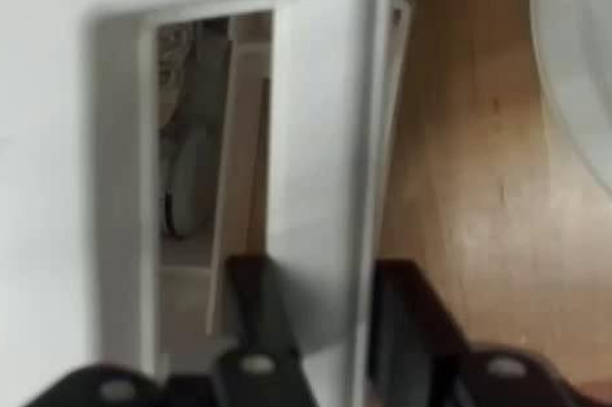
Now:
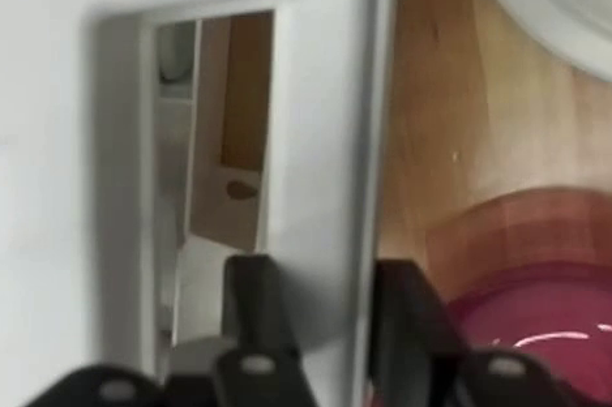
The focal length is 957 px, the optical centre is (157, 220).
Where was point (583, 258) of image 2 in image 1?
out of view
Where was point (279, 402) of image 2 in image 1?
on the gripper
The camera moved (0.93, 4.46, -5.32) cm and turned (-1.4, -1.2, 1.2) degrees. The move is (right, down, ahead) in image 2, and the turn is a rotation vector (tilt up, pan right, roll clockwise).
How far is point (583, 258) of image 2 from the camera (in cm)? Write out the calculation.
Match in image 1: out of view, so can't triangulate
Depth by eye: about 32.1 cm
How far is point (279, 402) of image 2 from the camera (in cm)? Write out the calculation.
Match in image 1: it moves with the camera, so can't triangulate
Depth by eye: about 11.8 cm
